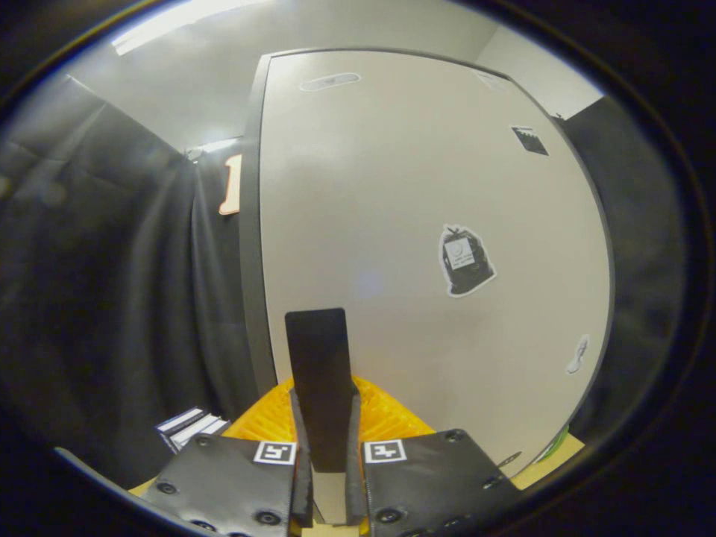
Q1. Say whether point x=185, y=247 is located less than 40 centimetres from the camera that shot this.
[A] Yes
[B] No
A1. [B] No

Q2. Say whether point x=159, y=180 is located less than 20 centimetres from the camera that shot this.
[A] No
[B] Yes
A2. [A] No

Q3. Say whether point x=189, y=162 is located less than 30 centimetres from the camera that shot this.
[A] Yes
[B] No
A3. [B] No

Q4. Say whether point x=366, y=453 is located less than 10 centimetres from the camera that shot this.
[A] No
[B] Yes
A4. [B] Yes

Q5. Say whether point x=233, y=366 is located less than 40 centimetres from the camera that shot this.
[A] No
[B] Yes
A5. [A] No

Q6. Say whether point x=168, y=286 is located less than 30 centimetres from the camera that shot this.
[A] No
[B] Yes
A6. [A] No

